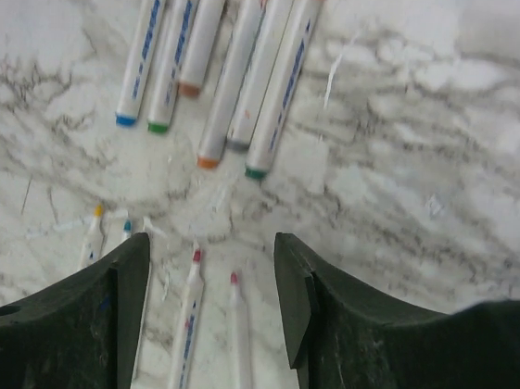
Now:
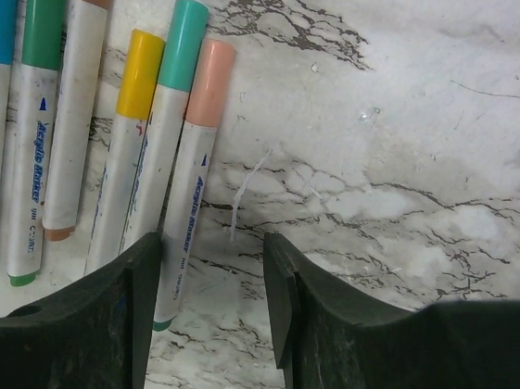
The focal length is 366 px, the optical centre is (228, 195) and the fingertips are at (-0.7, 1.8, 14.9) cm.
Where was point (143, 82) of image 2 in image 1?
out of view
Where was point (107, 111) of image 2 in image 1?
out of view
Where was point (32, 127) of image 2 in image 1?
[184, 1]
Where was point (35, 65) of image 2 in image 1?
out of view
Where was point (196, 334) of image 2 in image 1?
[285, 198]
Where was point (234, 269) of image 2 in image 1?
[325, 135]
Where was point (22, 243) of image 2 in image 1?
[162, 95]
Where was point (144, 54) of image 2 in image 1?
out of view
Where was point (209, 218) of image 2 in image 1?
[307, 86]
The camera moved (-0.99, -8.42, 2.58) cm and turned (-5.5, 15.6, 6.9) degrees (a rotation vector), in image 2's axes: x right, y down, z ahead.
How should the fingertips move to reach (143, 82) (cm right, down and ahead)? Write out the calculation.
Match in image 1: out of view, so can't triangulate
Depth ≈ 13.2 cm
Right of the camera = (x − centre x) × depth ÷ focal length = (143 − 228) × 13.2 ÷ 366 = -3.1 cm
Down from the camera = (y − centre y) × depth ÷ focal length = (82 − 195) × 13.2 ÷ 366 = -4.1 cm
From the fingertips = (right, down, depth) − fingertips = (-3.1, -4.1, 13.2) − (-0.7, 1.8, 14.9) = (-2.4, -5.9, -1.7) cm
Would the fingertips close on that exact spot? no
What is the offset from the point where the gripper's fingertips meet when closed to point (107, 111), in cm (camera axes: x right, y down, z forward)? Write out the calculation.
Match in image 1: out of view, so can't triangulate
Depth ≈ 14.4 cm
Right of the camera = (x − centre x) × depth ÷ focal length = (107 − 228) × 14.4 ÷ 366 = -4.8 cm
Down from the camera = (y − centre y) × depth ÷ focal length = (111 − 195) × 14.4 ÷ 366 = -3.3 cm
From the fingertips = (right, down, depth) − fingertips = (-4.8, -3.3, 14.4) − (-0.7, 1.8, 14.9) = (-4.1, -5.1, -0.5) cm
Would the fingertips close on that exact spot? no
